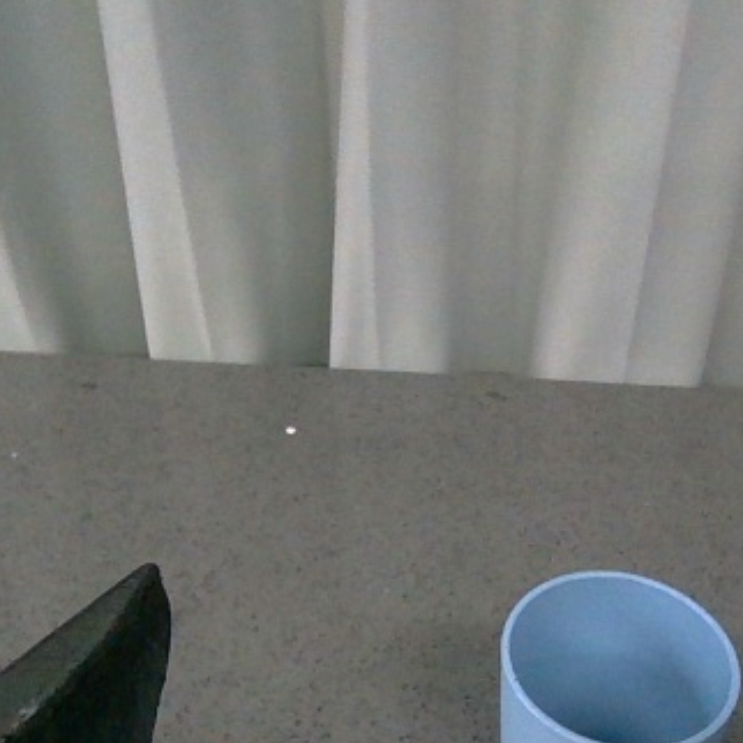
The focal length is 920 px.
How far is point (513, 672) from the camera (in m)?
0.30
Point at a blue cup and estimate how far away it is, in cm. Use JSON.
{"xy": [621, 677], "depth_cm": 36.2}
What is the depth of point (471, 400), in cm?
64.2
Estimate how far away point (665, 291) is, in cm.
62.2
